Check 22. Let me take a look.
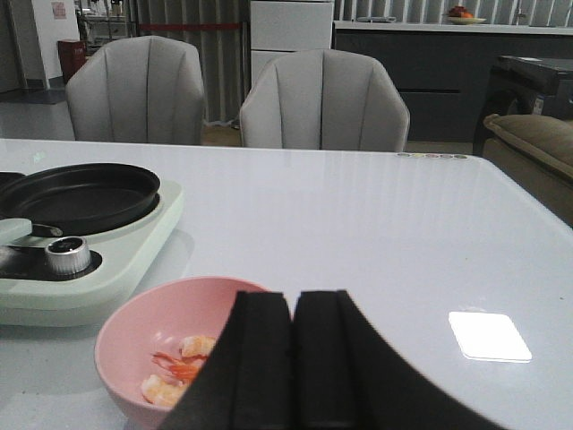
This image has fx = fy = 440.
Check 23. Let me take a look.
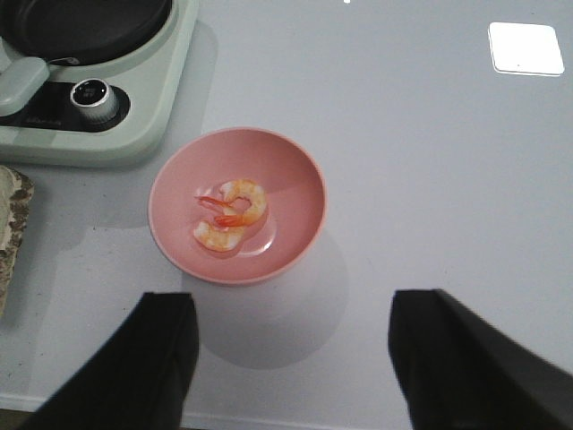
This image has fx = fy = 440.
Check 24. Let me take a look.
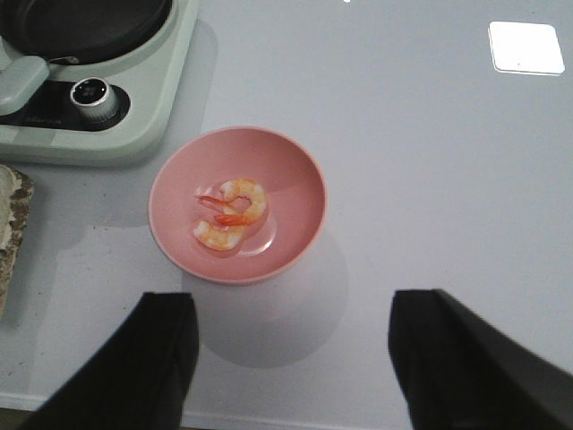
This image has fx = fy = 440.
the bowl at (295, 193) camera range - 0.366m
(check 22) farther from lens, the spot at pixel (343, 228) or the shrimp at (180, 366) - the spot at pixel (343, 228)
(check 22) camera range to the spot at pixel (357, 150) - 1.308m
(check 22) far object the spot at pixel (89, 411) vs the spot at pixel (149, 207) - the spot at pixel (149, 207)
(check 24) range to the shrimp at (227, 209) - 0.371m
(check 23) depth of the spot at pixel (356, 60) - 0.478m
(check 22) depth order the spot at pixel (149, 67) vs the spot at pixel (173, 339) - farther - the spot at pixel (149, 67)
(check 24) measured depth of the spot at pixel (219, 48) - 0.489m
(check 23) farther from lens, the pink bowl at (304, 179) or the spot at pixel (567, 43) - the spot at pixel (567, 43)
